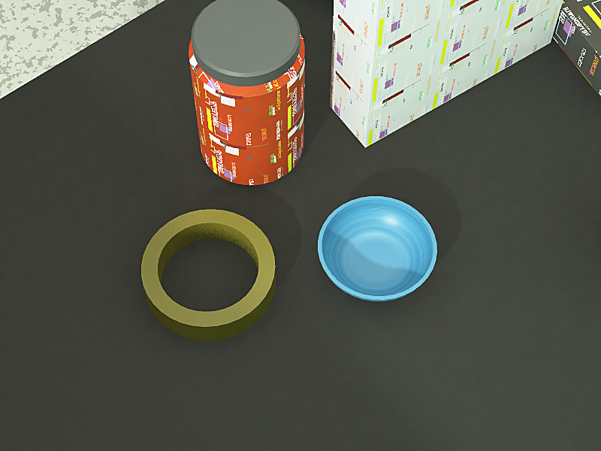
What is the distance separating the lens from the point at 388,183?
91.1cm

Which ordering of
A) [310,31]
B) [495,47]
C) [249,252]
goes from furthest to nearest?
[310,31] > [495,47] > [249,252]

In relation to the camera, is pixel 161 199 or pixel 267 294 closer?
pixel 267 294

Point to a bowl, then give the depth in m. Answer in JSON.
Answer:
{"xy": [377, 248], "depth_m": 0.875}

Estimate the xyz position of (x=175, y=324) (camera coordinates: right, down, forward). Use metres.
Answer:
(-0.092, 0.073, 0.827)

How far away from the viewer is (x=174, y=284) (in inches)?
33.97

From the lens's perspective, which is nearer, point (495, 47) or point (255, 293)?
point (255, 293)

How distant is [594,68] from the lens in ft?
3.10

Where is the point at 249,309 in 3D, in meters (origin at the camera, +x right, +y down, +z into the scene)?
(-0.038, 0.061, 0.825)

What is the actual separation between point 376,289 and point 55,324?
0.799 feet

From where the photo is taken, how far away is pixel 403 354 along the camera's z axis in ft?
2.73

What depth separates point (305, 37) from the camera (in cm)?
98.8

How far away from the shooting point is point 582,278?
86.6cm

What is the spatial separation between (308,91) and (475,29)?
0.15 m

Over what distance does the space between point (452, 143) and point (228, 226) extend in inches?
8.08

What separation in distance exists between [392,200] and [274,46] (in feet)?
0.52

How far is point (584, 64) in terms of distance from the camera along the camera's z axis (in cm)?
95.7

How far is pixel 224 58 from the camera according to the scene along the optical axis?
0.80 meters
